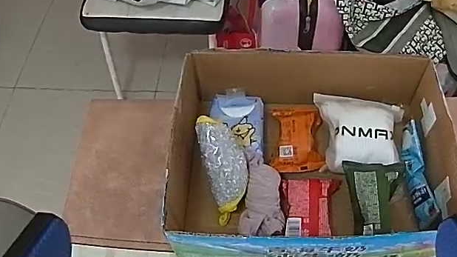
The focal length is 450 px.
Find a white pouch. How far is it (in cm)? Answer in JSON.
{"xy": [359, 140], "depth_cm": 58.1}
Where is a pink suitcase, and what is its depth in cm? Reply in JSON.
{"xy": [300, 10], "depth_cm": 120.0}
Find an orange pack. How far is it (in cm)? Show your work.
Location: (296, 138)
Edges: (293, 105), (297, 173)
Span in pixels = sqrt((297 - 293)**2 + (173 - 105)**2) = 68 px
Actual span ~ 9.9 cm
Depth = focal length * actual span / span in pixels = 450 * 9.9 / 68 = 65.5 cm
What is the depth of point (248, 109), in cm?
64.2
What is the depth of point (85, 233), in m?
0.566
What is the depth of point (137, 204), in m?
0.596
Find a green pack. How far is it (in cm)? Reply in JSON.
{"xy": [370, 186], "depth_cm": 54.1}
